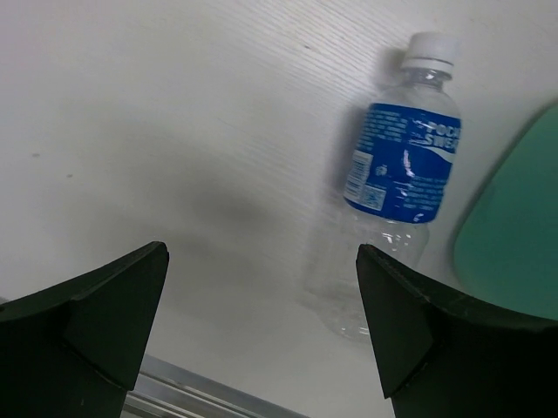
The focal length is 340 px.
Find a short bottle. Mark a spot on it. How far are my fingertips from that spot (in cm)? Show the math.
Where the fingertips would meet: at (260, 250), depth ≈ 14.9 cm
Short bottle: at (404, 156), depth ≈ 20.2 cm
Forward = object depth − fingertip depth = 20.2 − 14.9 = 5.3 cm
Right of the fingertips ≈ 8.3 cm
Down from the fingertips ≈ -5.0 cm
Distance = √(forward² + right² + down²) = √(5.3² + 8.3² + (-5.0)²) = 11.0 cm
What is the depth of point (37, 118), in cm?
24.9
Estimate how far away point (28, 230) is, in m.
0.274
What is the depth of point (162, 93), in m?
0.246
